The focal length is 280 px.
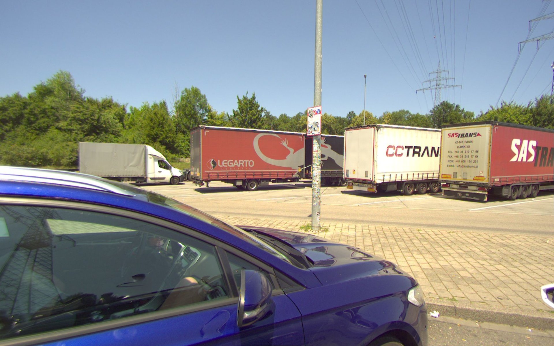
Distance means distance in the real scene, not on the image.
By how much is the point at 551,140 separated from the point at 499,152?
685 cm

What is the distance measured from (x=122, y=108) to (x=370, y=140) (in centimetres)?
4381

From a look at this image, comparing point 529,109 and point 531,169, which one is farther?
point 529,109

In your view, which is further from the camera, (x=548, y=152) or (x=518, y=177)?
(x=548, y=152)

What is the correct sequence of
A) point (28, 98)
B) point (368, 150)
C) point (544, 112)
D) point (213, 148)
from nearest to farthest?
point (368, 150) < point (213, 148) < point (544, 112) < point (28, 98)

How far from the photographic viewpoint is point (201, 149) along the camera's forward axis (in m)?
17.3

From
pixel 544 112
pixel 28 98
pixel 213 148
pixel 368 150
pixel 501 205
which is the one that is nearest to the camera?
pixel 501 205

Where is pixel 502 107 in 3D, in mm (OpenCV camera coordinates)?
(29820, -8722, 37908)

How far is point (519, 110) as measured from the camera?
36786 mm

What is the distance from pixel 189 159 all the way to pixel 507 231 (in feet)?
56.4

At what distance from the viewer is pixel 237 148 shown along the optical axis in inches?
729

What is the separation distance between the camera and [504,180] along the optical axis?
15203 mm

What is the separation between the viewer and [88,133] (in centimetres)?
3645

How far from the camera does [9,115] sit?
36.9 m

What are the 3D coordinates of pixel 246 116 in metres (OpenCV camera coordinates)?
(-5.03, -8.67, 43.54)

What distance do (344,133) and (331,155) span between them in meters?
5.11

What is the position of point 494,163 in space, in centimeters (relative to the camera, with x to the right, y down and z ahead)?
(1117, -57, 1472)

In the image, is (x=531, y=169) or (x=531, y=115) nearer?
(x=531, y=169)

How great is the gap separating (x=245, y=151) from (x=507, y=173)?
1512 centimetres

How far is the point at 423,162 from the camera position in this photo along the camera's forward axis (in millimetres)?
18120

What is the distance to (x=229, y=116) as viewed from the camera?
45.4 metres

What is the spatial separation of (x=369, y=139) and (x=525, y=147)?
30.2ft

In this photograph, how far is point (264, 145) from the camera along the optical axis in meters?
19.5
